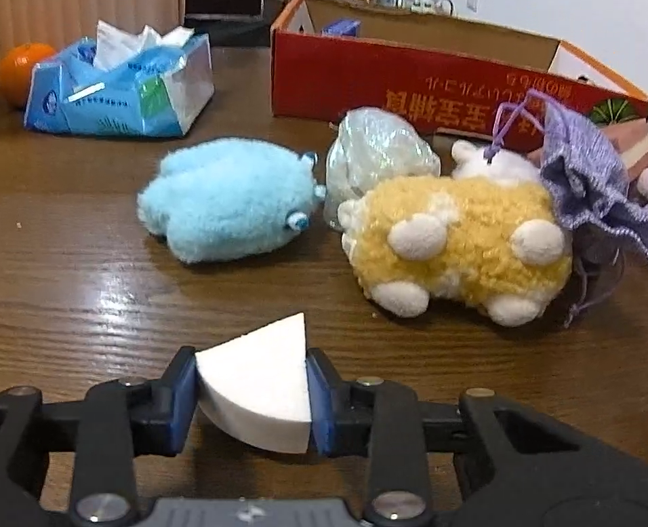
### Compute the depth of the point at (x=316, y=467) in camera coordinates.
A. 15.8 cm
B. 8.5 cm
A.

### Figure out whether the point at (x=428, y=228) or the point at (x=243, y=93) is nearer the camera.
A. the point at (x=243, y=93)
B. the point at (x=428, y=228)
B.

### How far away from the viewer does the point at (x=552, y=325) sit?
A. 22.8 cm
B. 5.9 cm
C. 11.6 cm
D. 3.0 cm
A.

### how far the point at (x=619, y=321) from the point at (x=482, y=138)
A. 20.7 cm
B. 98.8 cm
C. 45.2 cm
A.

